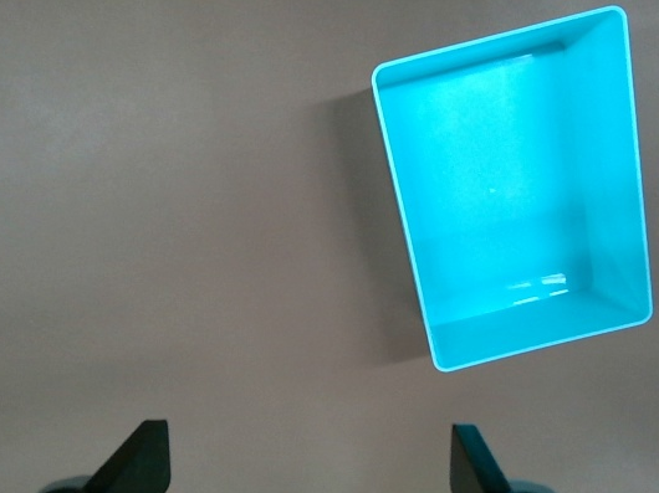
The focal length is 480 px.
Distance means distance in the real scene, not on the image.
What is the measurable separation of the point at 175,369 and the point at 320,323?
0.195m

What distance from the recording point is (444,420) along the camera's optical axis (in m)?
0.634

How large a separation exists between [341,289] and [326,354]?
88 mm

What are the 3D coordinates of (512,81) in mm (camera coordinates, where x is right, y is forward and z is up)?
(209, 543, 188)

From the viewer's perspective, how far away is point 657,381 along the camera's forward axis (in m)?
0.623

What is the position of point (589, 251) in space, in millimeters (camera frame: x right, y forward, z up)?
(322, 581, -6)

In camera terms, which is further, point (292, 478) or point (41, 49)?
point (292, 478)

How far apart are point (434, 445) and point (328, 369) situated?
0.184 meters

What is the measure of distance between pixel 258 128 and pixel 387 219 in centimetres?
18.3

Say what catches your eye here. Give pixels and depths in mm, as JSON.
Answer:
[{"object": "bin", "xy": [614, 158], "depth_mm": 493}]

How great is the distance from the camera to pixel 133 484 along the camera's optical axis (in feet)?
0.409

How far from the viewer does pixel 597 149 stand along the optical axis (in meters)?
0.519

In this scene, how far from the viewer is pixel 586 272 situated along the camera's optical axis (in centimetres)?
58.8

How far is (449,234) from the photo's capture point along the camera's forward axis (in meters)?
0.579

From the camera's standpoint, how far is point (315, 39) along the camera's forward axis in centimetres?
53.5

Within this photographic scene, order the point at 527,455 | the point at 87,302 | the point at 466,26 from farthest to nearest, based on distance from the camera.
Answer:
the point at 527,455 → the point at 87,302 → the point at 466,26

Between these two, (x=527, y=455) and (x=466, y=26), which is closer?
(x=466, y=26)

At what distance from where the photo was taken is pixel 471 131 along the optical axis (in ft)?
1.818
